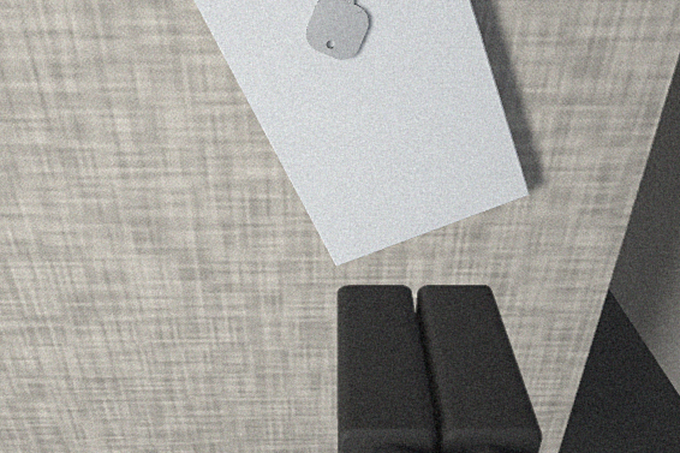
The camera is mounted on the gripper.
Operator: Determine the left-right offset of the key at (340, 18) from the fingertips.
Robot: Left: 0.008 m.
Operator: What is the lateral distance, with direction, from the gripper tips to pixel (119, 141)?
1: left: 0.126 m
2: right: 0.126 m
Robot: 1: left: 0.126 m
Operator: What's the approach distance from the fingertips to the key at (340, 18)?
1: 0.220 m
2: 0.047 m
3: 0.101 m
Robot: 1: 0.220 m
